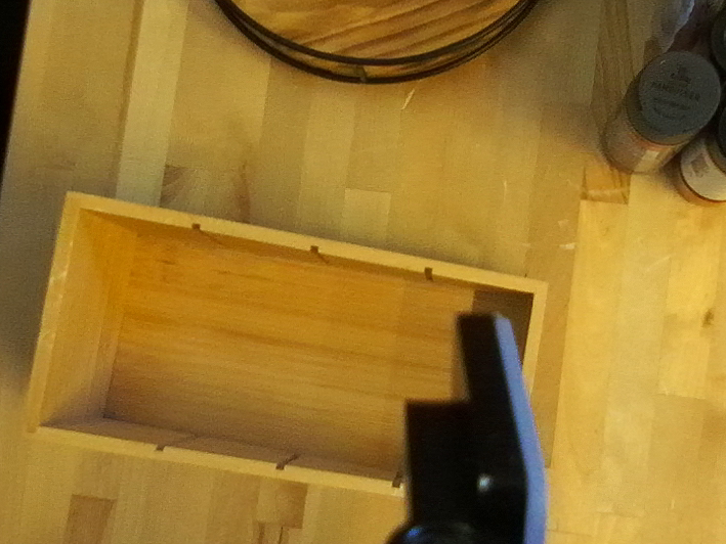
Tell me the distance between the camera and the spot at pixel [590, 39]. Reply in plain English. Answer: Maybe 649 mm.
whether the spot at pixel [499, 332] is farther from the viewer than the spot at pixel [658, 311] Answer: Nope.
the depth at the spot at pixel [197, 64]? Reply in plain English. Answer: Looks like 667 mm.
